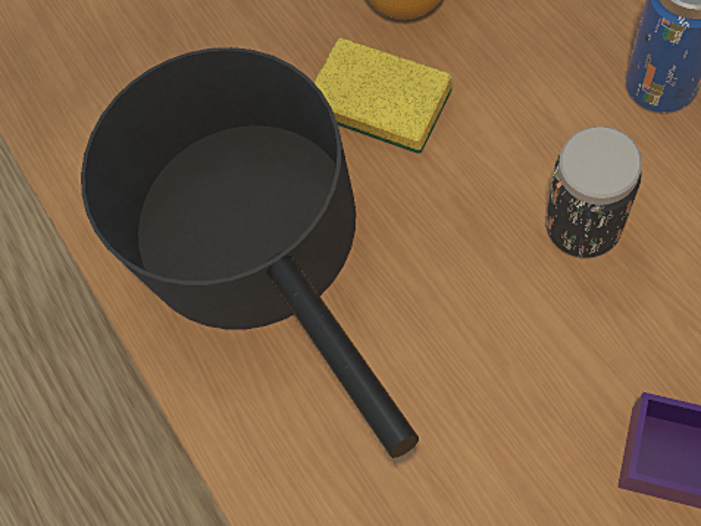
Input: farther from camera: the jar seen at (681, 27) than the sponge seen at (384, 94)? Yes or no?
Output: no
Input: How far is the bin seen at (698, 456) from where the picture was taken?
Output: around 0.680 metres
Input: Please report the distance between the lens and pixel (94, 334).
Output: around 1.613 metres
Input: Estimate how far from the lens pixel (215, 35) is.
Output: around 0.881 metres
Input: Which one is farther, camera-wise: pixel (353, 376) or pixel (256, 168)?
Output: pixel (256, 168)
Input: Say the depth of pixel (697, 463).
Output: around 0.679 metres
Input: Say the depth of pixel (207, 134).
Output: around 0.835 metres
Input: How far does pixel (50, 103) lie from the point of view of this shot?
Output: around 0.876 metres
